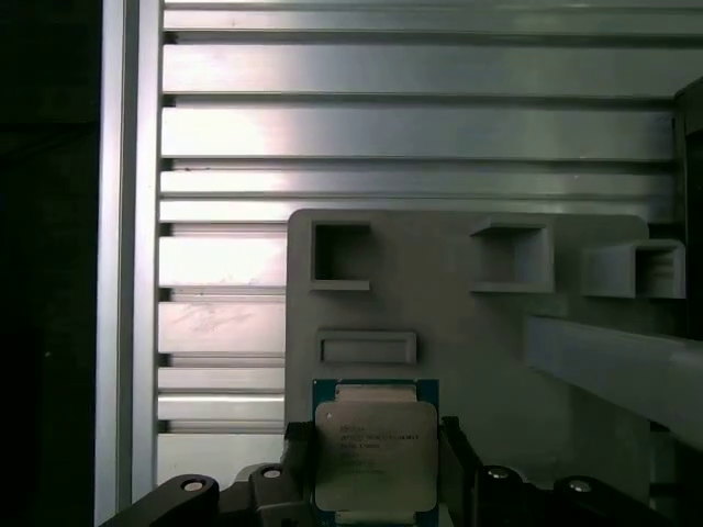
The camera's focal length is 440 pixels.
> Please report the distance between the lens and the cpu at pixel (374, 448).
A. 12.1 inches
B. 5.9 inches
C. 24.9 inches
B
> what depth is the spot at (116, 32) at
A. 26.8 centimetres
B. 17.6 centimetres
A
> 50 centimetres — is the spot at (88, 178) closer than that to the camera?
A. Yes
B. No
B
